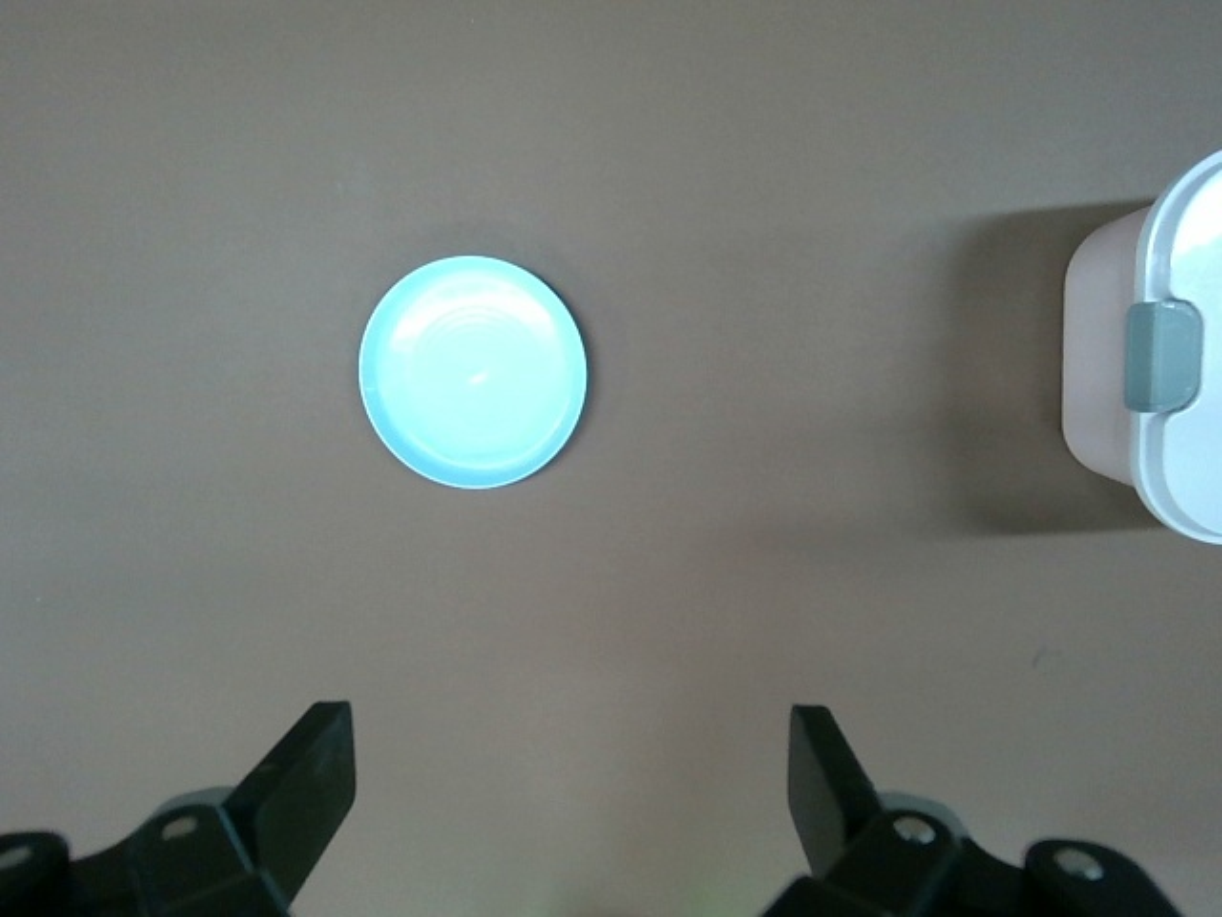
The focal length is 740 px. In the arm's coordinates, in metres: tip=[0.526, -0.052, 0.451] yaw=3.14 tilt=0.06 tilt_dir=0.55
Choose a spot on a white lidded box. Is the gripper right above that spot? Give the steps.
White lidded box: pixel (1165, 363)
Spot straight below the gripper: (633, 476)
Offset right in the image ≈ 0.318 m
Offset up in the image ≈ 0.083 m
Image right, in the arm's axes = (cos(yaw), sin(yaw)) = (cos(3.14), sin(3.14)) = (-1.000, 0.002)
Image up, in the arm's axes = (-sin(yaw), cos(yaw)) = (-0.002, -1.000)
Move = offset right · image right + offset up · image up = 0.318 · (-1.000, 0.002) + 0.083 · (-0.002, -1.000) = (-0.318, -0.082) m
Goal = tip + move = (0.526, -0.052) + (-0.318, -0.082) = (0.208, -0.134) m
Length of the move = √((-0.318)² + (-0.082)²) = 0.328 m
Lined up (within 0.02 m)? 0.328 ≥ 0.02, so no
